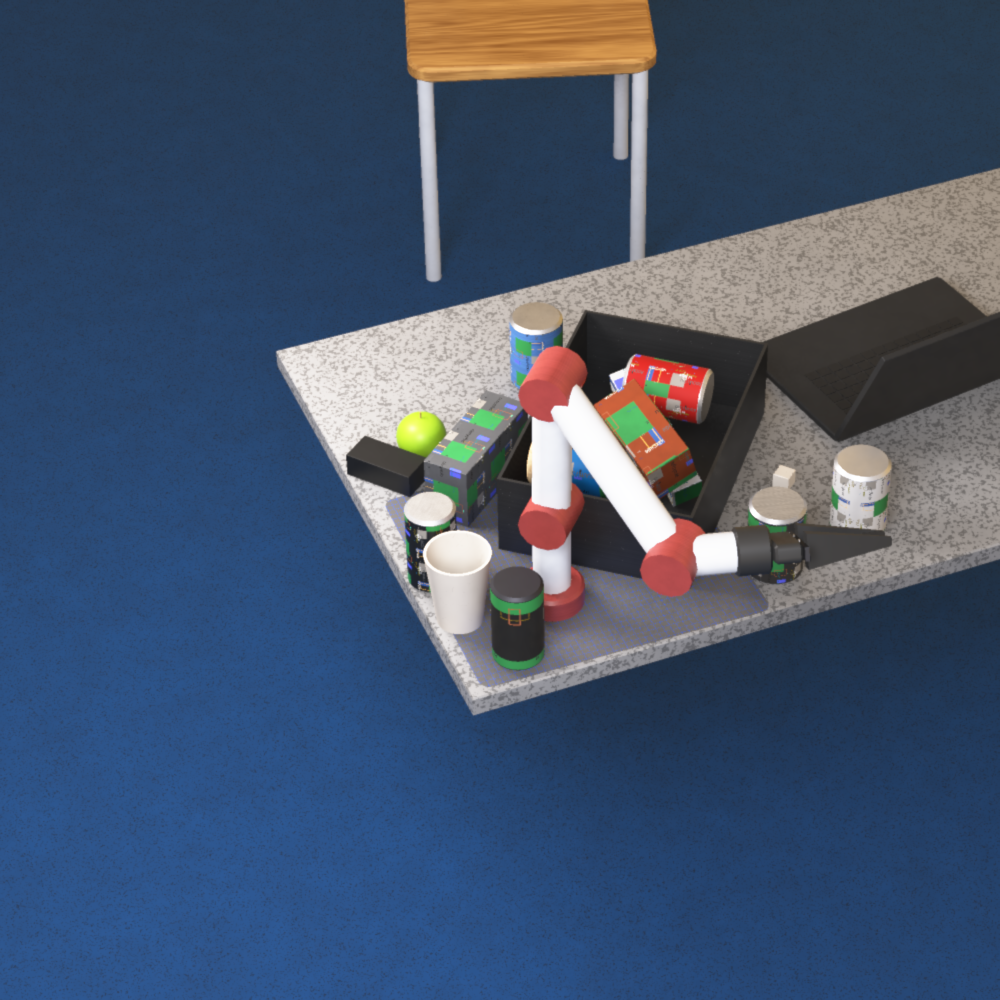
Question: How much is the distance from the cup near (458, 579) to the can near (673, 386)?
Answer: roughly 0.43 metres

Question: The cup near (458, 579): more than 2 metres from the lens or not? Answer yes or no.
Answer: yes

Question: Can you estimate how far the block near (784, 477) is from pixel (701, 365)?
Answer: roughly 0.22 metres

